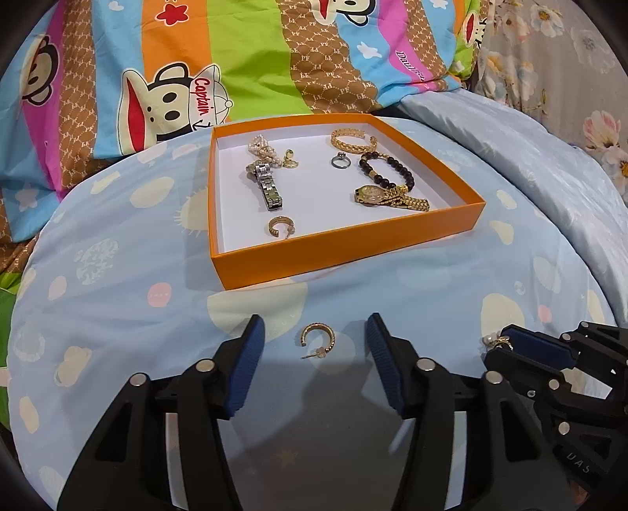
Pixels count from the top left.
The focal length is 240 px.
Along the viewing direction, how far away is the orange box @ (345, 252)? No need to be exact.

6 inches

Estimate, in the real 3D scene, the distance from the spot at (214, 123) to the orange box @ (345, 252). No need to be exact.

14 inches

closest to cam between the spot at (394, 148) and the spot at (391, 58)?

the spot at (394, 148)

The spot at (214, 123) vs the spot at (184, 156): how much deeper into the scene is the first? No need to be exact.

4 inches

